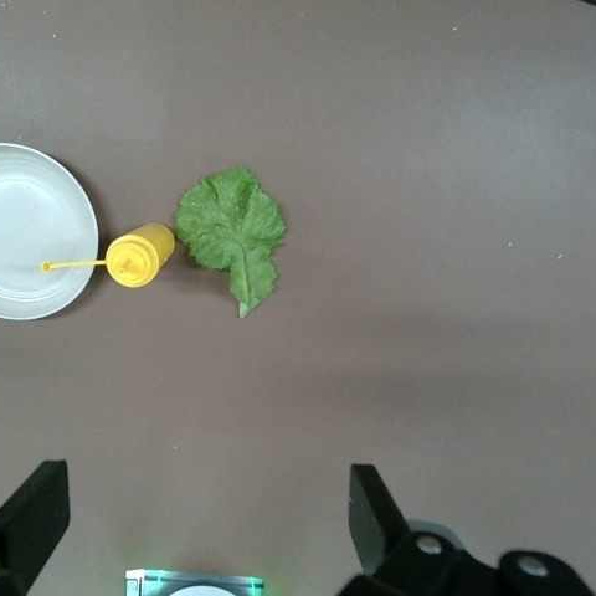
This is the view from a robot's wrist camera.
<question>you're the gripper. is the green lettuce leaf at x=230, y=224 less than 20 cm from your fingertips? Yes or no?</question>
<answer>No</answer>
